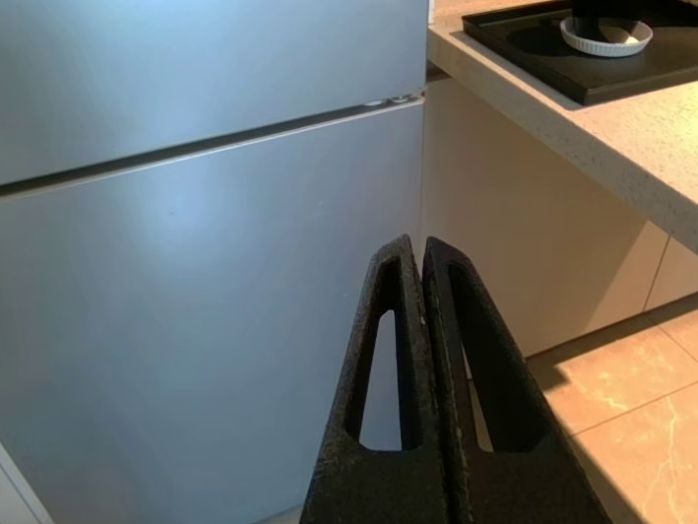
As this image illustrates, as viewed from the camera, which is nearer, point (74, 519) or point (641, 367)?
point (74, 519)

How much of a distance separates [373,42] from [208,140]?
213mm

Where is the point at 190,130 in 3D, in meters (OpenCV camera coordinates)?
(-0.168, -0.142, 0.698)

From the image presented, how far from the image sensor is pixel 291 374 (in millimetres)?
977

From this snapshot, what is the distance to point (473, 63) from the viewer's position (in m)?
0.748

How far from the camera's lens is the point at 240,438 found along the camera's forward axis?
3.349 ft

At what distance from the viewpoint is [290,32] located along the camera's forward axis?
67.6cm

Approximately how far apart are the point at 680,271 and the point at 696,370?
0.231 meters

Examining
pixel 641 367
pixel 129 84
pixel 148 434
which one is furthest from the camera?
pixel 641 367

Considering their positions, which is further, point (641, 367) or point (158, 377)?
point (641, 367)

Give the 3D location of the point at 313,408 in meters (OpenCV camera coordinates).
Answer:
(-0.056, 0.235, 1.040)

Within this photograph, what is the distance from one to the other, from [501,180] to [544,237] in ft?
0.615

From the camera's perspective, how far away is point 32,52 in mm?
595

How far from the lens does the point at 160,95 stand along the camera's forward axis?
2.175ft

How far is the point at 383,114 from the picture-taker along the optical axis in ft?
2.549

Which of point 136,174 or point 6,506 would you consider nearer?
point 136,174

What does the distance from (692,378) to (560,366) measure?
0.936ft

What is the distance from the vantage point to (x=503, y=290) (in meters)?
1.186

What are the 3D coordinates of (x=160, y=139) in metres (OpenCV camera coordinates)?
(-0.198, -0.130, 0.690)

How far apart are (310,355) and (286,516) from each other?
0.407 m

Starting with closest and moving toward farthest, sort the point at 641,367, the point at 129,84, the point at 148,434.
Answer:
the point at 129,84
the point at 148,434
the point at 641,367

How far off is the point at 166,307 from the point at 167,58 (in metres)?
0.313

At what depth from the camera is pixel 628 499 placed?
118.8 centimetres
